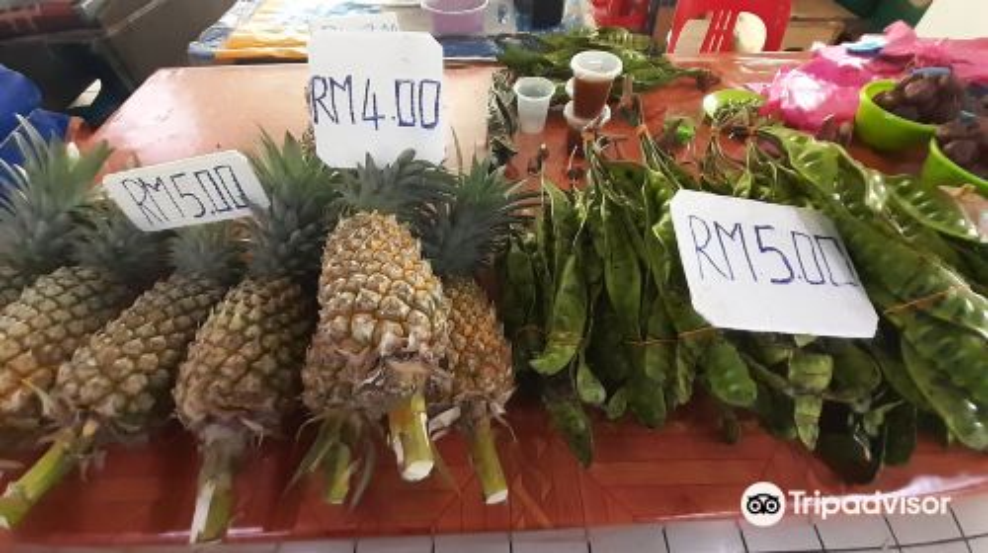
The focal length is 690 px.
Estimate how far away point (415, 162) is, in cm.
64.4
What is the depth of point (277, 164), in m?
0.640
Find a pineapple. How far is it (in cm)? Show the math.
Pixel: (257, 332)
Opposite edges: (194, 542), (297, 143)
Span in the image = sqrt((297 - 194)**2 + (542 - 143)**2) = 412 px
Actual span ~ 34.3 cm
Depth = focal length * actual span / span in the image = 690 * 34.3 / 412 = 57.4 cm
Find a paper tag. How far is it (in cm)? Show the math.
Pixel: (769, 267)
Opposite edges: (672, 220), (876, 320)
Span in the image = sqrt((876 - 672)**2 + (320 - 220)**2) = 227 px
Actual span ~ 20.2 cm
Depth = focal length * actual span / span in the image = 690 * 20.2 / 227 = 61.4 cm
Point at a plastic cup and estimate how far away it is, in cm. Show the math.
Pixel: (593, 79)
Opposite edges: (583, 117), (599, 50)
Span in the image = sqrt((599 - 583)**2 + (117 - 50)**2) = 69 px
Actual span ~ 10.7 cm
Depth = focal length * actual span / span in the image = 690 * 10.7 / 69 = 107.0 cm
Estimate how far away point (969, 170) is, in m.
0.841
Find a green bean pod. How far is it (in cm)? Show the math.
Pixel: (621, 269)
Opposite edges: (605, 198), (633, 338)
Span in the image = sqrt((633 - 605)**2 + (338 - 198)**2) = 143 px
Actual span ~ 13.6 cm
Depth = focal length * actual span / span in the image = 690 * 13.6 / 143 = 65.6 cm
